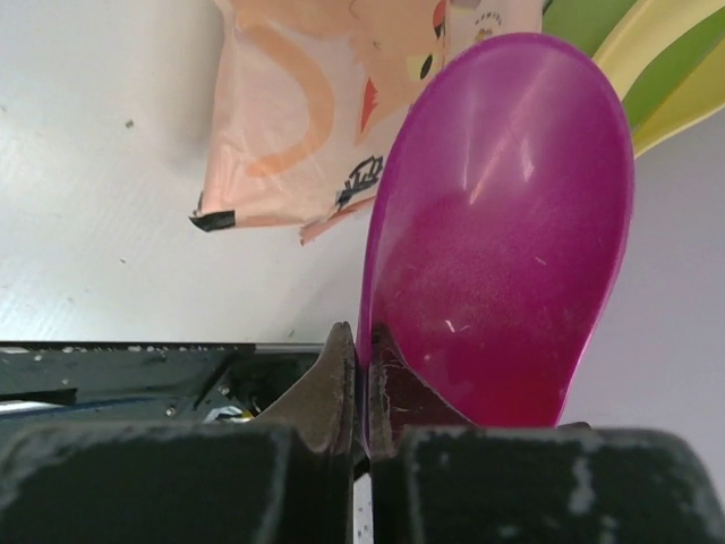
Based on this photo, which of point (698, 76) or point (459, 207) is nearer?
point (459, 207)

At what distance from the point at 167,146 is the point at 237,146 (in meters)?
0.063

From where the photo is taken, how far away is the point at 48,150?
23.1 cm

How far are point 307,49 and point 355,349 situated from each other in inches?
6.30

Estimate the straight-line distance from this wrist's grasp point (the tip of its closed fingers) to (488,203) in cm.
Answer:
6.2

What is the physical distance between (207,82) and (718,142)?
69.2 cm

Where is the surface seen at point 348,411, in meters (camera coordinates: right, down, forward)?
(-0.002, 0.024, 0.083)

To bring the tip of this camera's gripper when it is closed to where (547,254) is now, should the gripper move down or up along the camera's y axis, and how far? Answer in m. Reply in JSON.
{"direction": "up", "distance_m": 0.025}

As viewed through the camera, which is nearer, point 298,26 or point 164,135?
point 298,26

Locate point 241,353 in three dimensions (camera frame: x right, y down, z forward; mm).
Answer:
(-120, 81, 486)

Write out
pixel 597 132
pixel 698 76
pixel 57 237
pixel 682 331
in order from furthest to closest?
pixel 682 331, pixel 698 76, pixel 57 237, pixel 597 132

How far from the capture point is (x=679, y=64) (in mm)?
570

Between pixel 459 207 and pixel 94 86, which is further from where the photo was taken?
pixel 94 86

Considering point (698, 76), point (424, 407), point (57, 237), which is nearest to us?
point (424, 407)

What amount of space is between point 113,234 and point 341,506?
278mm

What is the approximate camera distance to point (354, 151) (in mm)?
273

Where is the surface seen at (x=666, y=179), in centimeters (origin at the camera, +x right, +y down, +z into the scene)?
(42.9, -13.0, 67.5)

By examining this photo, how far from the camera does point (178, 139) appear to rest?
276mm

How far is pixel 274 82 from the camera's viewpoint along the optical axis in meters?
0.222

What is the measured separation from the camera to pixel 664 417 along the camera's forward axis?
0.648m

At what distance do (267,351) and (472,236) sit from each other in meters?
0.397

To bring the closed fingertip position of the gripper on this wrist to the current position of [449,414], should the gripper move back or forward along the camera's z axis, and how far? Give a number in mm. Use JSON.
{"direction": "back", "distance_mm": 70}

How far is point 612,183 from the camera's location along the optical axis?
0.163m

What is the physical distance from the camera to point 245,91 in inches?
8.60

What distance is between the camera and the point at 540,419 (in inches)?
6.57

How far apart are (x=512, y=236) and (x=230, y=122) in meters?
0.139

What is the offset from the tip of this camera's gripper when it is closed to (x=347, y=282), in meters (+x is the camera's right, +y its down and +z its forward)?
(-0.018, -0.006, 0.401)
